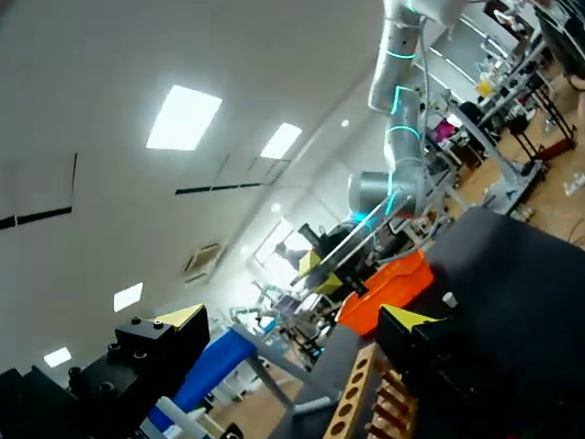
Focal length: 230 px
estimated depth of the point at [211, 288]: 5373 mm
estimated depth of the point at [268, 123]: 2837 mm
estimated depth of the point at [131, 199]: 1962 mm
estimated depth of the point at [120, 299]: 2810 mm
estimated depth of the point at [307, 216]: 5540 mm
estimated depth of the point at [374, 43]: 2758 mm
